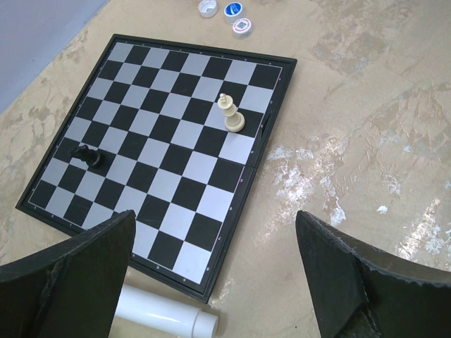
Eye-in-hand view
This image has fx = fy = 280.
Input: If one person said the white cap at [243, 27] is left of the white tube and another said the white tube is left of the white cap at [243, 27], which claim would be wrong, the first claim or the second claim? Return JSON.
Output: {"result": "the first claim"}
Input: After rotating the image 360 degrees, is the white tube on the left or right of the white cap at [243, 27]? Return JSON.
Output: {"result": "left"}
